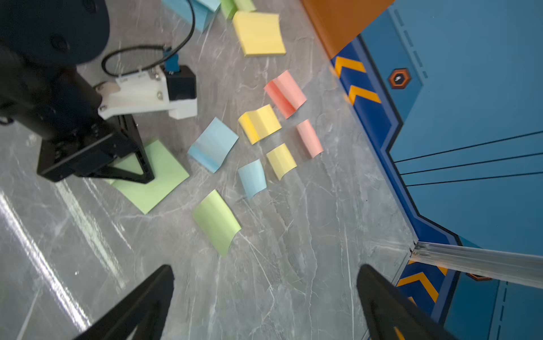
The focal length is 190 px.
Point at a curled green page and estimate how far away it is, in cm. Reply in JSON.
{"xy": [217, 224], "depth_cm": 30.9}
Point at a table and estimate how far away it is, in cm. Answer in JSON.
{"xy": [294, 309], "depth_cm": 34.3}
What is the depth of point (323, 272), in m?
0.385
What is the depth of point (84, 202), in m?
0.242
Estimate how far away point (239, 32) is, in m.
0.382
